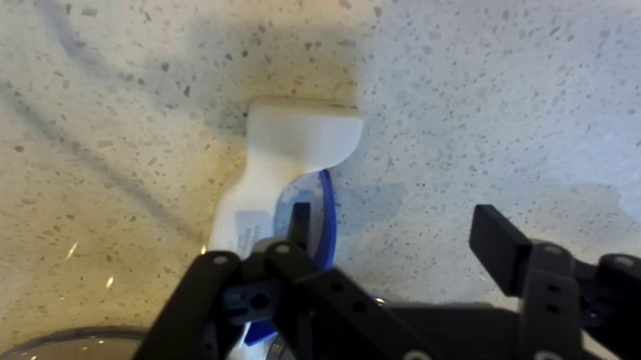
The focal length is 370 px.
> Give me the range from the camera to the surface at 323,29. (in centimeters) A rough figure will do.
Approximately 14 cm.
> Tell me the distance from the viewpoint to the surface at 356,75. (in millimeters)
Estimated at 155 mm.
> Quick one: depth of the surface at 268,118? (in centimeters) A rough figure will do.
It's 15 cm away.
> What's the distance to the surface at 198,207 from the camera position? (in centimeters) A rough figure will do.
It's 17 cm away.
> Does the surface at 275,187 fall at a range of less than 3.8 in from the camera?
No
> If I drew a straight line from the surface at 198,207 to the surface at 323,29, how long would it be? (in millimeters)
About 97 mm.
